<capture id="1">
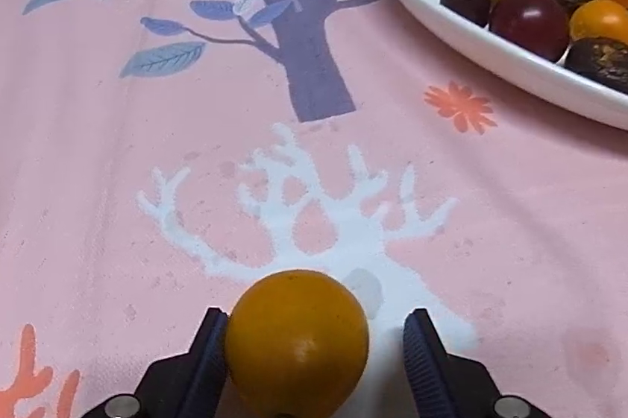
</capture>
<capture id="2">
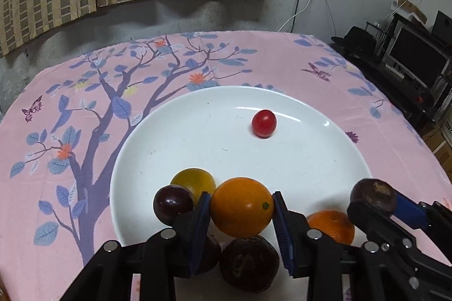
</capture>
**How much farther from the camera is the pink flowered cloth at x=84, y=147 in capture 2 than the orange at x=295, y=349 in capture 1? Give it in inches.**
3.4 inches

